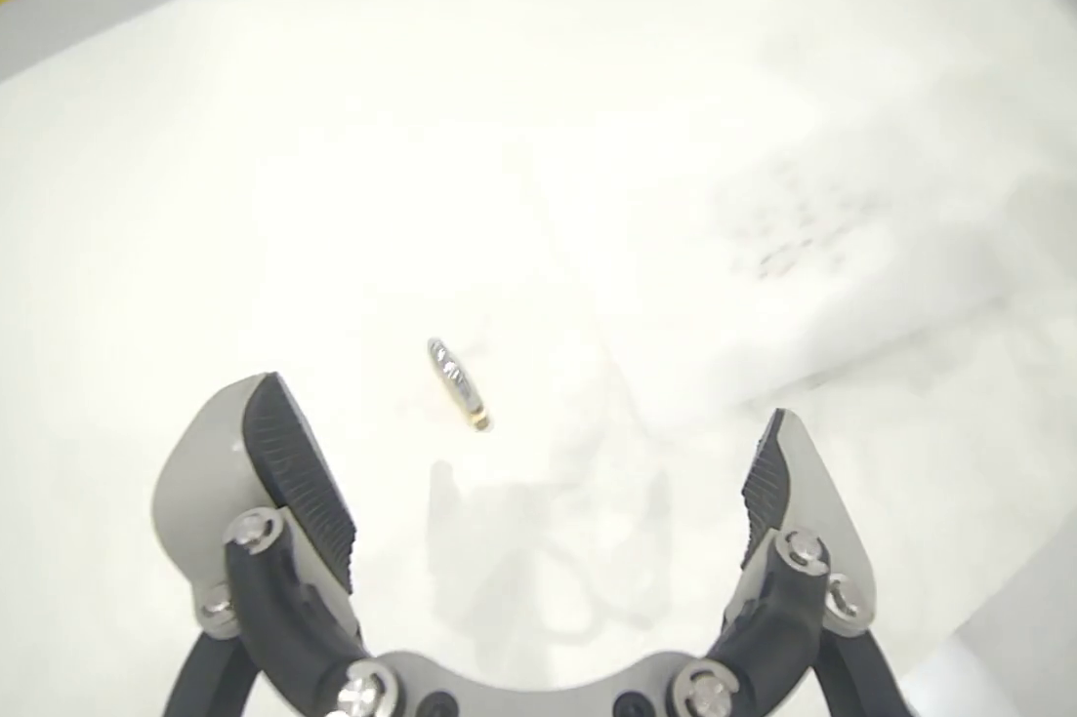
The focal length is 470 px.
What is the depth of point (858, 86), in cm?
31.4
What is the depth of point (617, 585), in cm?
24.1
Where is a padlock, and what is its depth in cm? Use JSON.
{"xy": [457, 385], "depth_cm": 23.0}
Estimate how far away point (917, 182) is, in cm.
30.1
